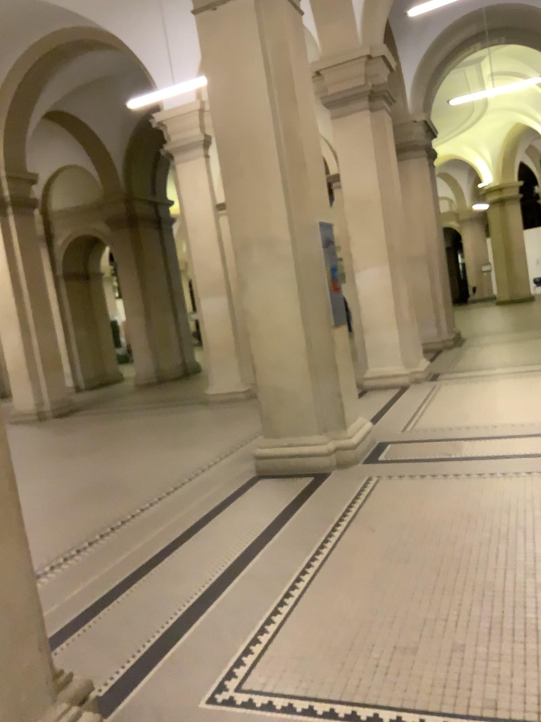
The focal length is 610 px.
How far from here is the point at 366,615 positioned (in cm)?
270

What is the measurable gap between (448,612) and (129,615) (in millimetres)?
1546

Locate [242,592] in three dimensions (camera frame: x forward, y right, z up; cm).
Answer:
(309, -14, -122)

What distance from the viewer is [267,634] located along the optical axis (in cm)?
265

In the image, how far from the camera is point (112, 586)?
3410 mm

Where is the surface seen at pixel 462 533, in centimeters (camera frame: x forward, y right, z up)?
(340, 108, -101)

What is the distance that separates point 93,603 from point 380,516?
5.83 ft

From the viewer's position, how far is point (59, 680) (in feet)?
6.91

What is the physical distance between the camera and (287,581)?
3.14m

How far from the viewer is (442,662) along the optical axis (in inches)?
89.7

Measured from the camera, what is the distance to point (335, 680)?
89.3 inches

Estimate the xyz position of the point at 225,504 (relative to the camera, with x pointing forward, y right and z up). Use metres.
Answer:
(4.63, -0.33, -1.16)

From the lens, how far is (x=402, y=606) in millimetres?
2727

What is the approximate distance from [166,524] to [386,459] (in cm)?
184

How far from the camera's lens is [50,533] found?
14.8 feet
